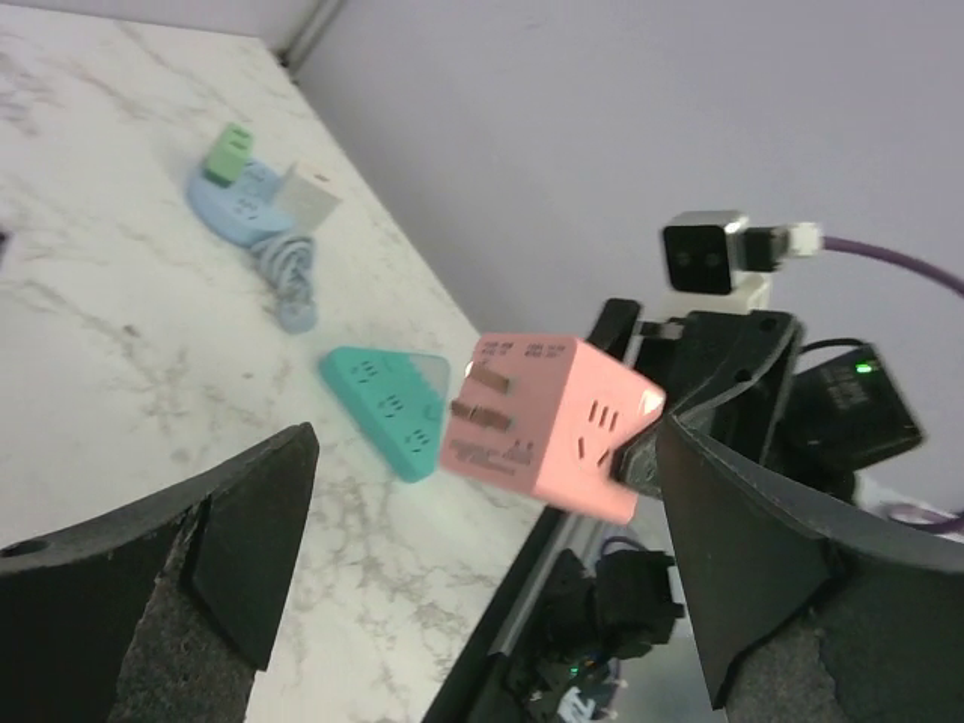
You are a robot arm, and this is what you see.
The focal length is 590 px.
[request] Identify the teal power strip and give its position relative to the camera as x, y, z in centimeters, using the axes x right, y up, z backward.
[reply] -9.5, -2.8, -57.7
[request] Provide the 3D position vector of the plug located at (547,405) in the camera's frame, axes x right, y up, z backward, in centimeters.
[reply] 2.0, -1.5, -21.0
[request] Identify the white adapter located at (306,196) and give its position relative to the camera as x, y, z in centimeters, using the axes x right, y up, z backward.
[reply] -18.1, 16.4, -57.7
